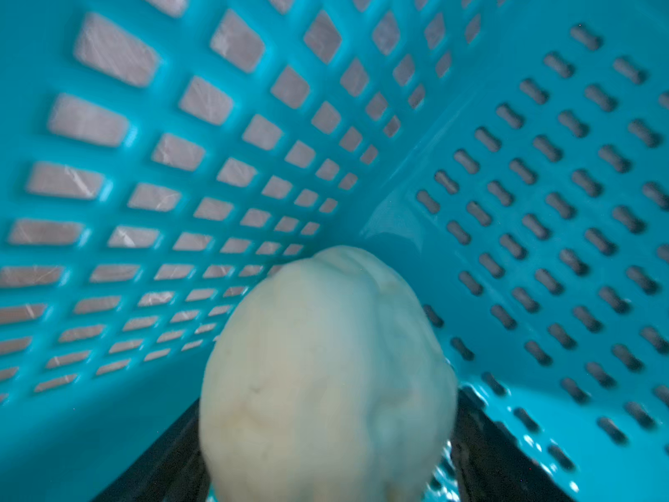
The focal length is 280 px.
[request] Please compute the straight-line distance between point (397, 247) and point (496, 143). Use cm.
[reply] I'd say 4.7 centimetres.
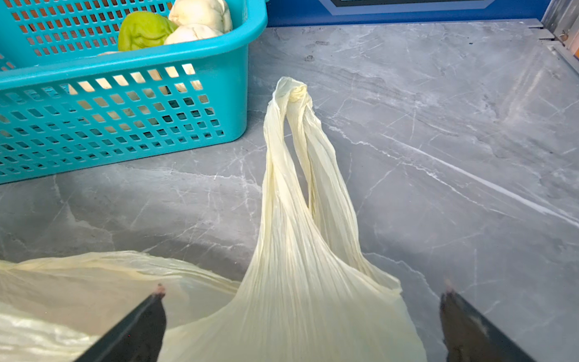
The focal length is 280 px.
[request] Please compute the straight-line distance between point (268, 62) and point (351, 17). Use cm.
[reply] I'd say 17.1 centimetres.
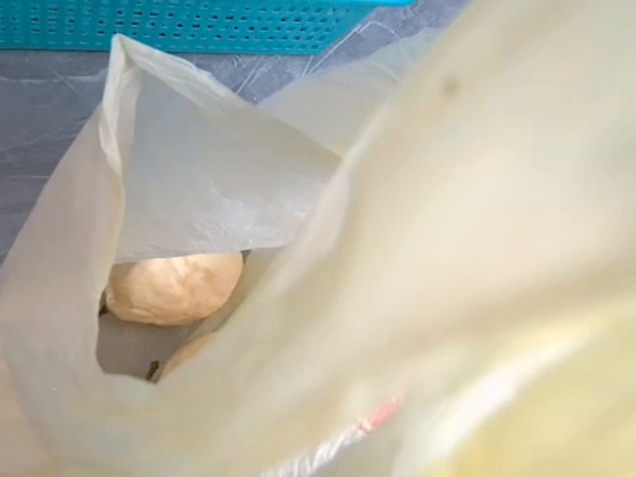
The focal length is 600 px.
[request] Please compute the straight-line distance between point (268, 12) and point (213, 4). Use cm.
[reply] I'd say 3.9 centimetres.
